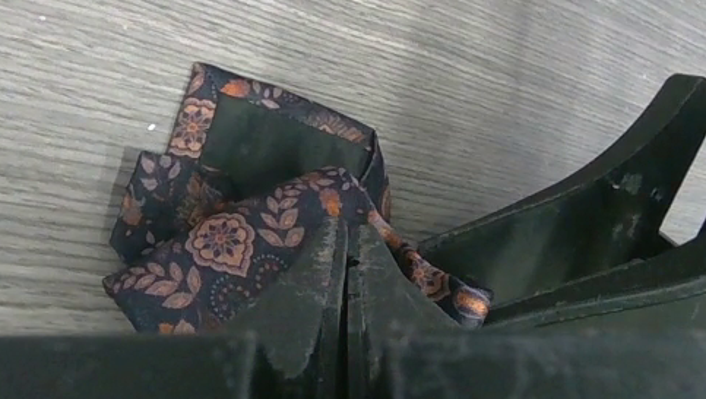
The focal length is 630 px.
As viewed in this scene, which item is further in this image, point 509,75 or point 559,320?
point 509,75

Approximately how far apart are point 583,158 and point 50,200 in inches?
8.01

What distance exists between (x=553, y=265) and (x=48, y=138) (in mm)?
148

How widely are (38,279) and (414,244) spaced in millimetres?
115

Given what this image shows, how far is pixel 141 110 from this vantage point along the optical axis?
165mm

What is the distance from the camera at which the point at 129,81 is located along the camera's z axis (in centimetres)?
16.3

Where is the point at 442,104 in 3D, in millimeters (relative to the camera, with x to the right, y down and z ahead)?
(31, -33, 220)

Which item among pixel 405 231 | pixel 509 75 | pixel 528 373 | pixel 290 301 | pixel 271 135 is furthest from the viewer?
pixel 509 75

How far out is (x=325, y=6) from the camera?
0.193 metres

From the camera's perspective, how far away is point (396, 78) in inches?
8.24

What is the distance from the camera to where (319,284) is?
0.103 meters

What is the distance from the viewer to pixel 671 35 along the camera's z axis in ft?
0.970

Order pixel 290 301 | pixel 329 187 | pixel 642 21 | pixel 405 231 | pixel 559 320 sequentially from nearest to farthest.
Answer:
1. pixel 290 301
2. pixel 559 320
3. pixel 329 187
4. pixel 405 231
5. pixel 642 21

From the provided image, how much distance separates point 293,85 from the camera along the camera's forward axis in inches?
7.41

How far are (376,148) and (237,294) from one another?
2.73 inches

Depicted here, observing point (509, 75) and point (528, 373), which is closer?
point (528, 373)

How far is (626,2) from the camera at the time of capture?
27.6cm

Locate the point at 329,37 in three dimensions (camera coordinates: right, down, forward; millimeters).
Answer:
(-7, -51, 194)

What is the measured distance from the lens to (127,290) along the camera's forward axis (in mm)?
153

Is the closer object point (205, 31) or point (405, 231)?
point (205, 31)

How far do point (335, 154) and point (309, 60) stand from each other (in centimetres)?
3.0

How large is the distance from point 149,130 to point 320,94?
0.054 m

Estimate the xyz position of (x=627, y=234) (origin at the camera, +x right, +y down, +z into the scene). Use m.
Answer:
(0.084, 0.011, 0.194)
